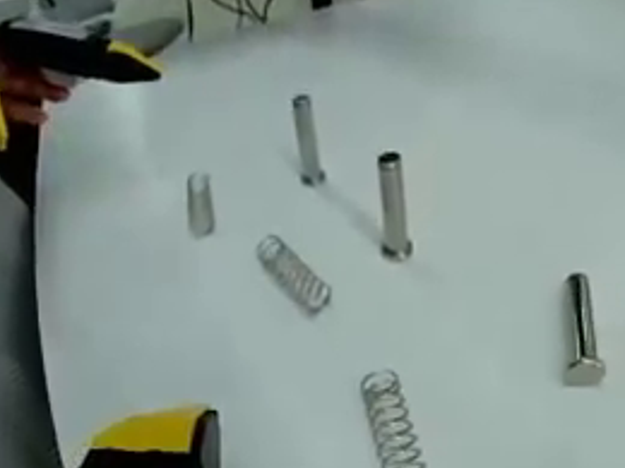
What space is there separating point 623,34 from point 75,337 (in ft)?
2.081

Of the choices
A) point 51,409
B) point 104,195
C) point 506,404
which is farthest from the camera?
point 104,195

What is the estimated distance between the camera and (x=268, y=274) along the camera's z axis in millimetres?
269

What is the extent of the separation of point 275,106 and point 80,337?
26.5 cm

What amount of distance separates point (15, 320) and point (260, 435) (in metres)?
0.190

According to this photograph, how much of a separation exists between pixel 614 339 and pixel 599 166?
0.494 feet

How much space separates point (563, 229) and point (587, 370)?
0.329ft

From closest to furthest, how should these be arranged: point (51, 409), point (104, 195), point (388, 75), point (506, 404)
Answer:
point (506, 404) < point (51, 409) < point (104, 195) < point (388, 75)

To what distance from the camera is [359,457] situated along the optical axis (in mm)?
179

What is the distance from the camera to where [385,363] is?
211 millimetres

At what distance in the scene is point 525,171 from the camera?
0.994 feet

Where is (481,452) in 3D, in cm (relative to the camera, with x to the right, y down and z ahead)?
(5.8, 8.2, 16.9)

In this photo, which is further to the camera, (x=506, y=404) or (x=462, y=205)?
(x=462, y=205)

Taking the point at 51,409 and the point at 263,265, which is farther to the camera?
the point at 263,265

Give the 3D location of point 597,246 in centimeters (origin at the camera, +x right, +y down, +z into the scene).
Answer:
(14.9, 0.8, 23.9)

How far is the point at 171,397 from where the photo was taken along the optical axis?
216 millimetres

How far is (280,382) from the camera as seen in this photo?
0.214 meters

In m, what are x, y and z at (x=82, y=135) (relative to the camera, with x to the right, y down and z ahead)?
(-0.235, -0.092, 0.470)

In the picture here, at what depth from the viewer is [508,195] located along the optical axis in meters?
0.287

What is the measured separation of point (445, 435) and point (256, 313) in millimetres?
110

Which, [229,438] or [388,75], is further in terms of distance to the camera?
[388,75]

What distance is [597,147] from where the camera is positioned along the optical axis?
1.027ft

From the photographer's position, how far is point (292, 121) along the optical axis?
41.0 centimetres
